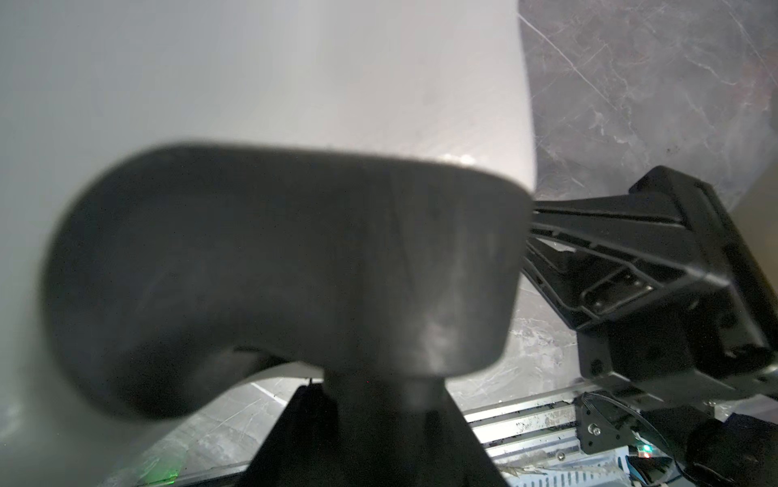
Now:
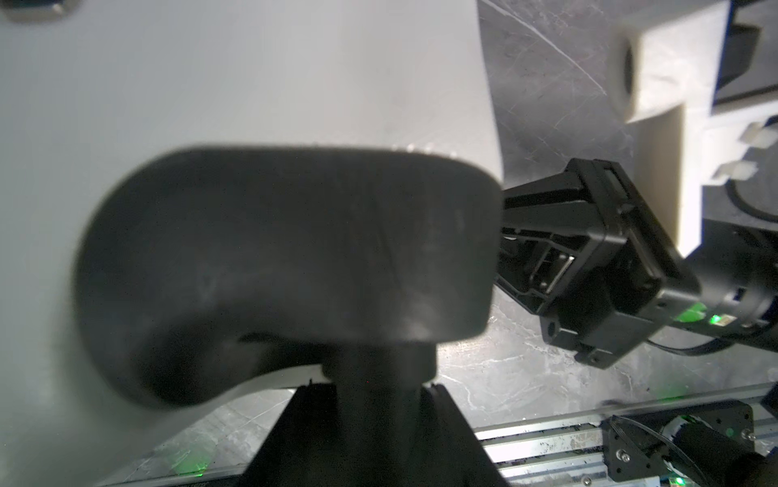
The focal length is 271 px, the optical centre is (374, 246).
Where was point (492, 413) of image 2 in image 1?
[469, 398]
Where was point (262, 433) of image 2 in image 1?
[235, 435]
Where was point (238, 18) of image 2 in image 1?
out of view
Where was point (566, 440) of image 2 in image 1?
[541, 419]
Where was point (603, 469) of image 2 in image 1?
[576, 443]
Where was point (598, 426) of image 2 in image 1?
[571, 403]
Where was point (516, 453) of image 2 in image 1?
[493, 434]
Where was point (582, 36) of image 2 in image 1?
[552, 11]
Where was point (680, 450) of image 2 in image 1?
[646, 421]
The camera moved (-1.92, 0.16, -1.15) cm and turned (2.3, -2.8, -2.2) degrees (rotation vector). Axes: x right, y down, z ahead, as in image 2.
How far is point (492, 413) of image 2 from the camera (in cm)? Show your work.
Match in image 1: (469, 398)
Lens distortion: small, but non-square pixels can throw off triangulation
Depth ≈ 34.0 cm
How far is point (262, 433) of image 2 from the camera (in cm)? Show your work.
Match in image 1: (235, 435)
Lens distortion: small, but non-square pixels can throw off triangulation
Depth ≈ 32.1 cm
